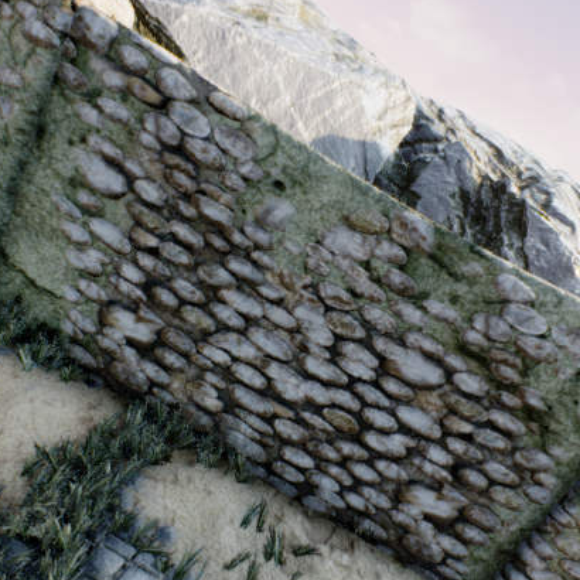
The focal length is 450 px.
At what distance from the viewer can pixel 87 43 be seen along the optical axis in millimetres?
4039

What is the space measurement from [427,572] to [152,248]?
4.04m

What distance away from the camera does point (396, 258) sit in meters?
3.70

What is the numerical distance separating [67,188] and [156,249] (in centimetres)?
96

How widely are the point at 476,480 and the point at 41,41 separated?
5248 millimetres

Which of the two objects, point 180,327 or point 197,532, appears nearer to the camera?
point 197,532

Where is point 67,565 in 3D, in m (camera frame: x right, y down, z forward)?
(-1.35, 1.70, 2.90)

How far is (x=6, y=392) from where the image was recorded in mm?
4093

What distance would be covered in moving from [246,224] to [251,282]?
0.50 metres

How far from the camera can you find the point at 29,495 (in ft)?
10.5

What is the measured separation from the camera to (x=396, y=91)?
8075 millimetres

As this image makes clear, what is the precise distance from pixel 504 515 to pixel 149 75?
4.90 metres

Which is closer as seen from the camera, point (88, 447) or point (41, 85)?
point (88, 447)

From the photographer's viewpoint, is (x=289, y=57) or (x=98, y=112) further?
(x=289, y=57)

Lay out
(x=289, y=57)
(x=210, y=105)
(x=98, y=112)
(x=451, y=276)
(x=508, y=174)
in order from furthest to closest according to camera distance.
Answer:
(x=508, y=174) > (x=289, y=57) > (x=98, y=112) > (x=210, y=105) > (x=451, y=276)

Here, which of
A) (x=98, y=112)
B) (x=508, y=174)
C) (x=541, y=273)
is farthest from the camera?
(x=508, y=174)

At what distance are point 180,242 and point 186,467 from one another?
203 cm

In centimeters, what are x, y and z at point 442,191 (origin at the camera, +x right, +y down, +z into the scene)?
(225, -144, 649)

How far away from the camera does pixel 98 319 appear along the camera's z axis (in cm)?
455

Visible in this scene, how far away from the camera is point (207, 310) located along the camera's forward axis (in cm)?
423

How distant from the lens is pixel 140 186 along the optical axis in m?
4.17

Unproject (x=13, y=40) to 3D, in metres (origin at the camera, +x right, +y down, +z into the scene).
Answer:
(-2.26, -2.06, 4.17)

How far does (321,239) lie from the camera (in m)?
3.83
